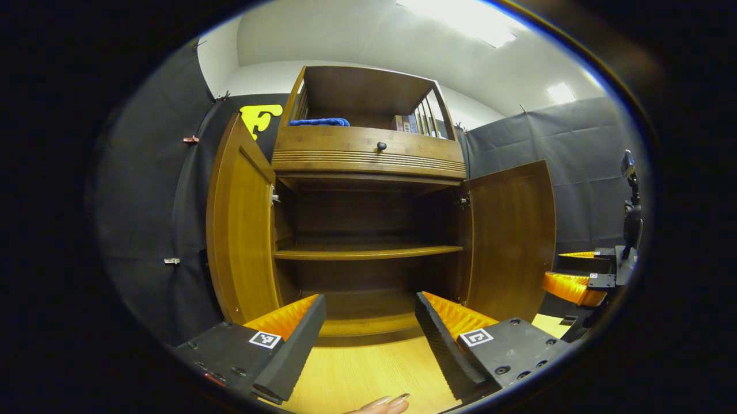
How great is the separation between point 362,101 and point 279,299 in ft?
3.286

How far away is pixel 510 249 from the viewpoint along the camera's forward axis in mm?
329

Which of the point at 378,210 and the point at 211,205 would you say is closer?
the point at 211,205

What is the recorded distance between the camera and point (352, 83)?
65.4 cm

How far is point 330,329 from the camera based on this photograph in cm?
46.7

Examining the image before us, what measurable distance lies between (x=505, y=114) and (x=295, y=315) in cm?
332.6

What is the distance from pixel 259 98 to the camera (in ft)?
2.786

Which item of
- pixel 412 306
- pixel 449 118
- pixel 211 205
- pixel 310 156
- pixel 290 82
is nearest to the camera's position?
pixel 211 205

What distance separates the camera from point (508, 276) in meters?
0.319

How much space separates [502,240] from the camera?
0.356 metres

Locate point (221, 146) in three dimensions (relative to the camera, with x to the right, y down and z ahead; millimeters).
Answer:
(-143, -71, 130)

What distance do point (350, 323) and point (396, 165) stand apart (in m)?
0.596

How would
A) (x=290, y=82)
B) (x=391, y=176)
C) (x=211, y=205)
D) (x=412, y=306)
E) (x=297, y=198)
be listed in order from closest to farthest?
(x=211, y=205)
(x=391, y=176)
(x=412, y=306)
(x=297, y=198)
(x=290, y=82)

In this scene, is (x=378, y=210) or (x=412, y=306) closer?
(x=412, y=306)

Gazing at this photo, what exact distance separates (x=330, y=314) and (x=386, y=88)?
3.700ft

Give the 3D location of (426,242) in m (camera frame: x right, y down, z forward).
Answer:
(0.230, 0.140, 0.666)

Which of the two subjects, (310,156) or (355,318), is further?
(355,318)

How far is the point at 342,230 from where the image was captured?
2.653ft

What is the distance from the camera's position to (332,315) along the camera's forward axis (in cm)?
57.3

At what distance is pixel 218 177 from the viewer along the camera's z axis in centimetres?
12.8

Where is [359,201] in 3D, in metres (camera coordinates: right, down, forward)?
(-0.032, -0.044, 0.832)

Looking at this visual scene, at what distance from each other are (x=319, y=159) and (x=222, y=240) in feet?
1.165

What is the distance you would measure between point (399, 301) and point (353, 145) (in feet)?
2.359
